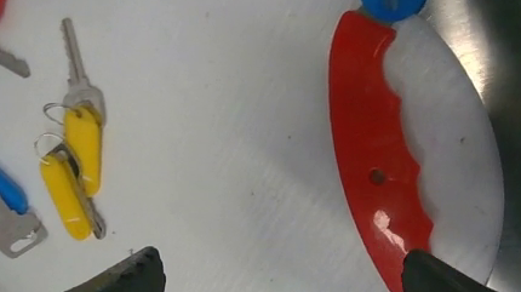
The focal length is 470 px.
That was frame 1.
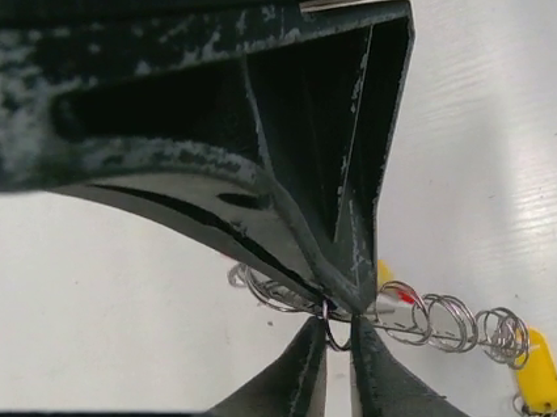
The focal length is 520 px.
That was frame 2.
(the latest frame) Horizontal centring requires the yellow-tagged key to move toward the left.
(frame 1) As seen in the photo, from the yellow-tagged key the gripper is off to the right.
